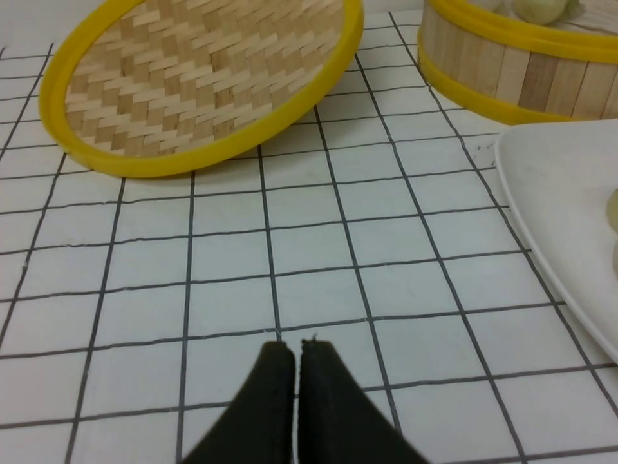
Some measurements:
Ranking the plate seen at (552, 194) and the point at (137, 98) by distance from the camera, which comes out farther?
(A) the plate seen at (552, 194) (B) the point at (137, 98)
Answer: (B) the point at (137, 98)
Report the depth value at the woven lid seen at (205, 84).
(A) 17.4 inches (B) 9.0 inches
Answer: (A) 17.4 inches
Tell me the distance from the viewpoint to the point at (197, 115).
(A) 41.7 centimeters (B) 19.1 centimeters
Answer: (A) 41.7 centimeters
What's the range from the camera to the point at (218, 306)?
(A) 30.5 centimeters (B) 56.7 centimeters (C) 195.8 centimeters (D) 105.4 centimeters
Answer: (A) 30.5 centimeters
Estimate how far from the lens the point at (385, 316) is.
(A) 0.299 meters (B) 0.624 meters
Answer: (A) 0.299 meters
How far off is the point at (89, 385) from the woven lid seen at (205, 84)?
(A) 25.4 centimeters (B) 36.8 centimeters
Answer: (A) 25.4 centimeters
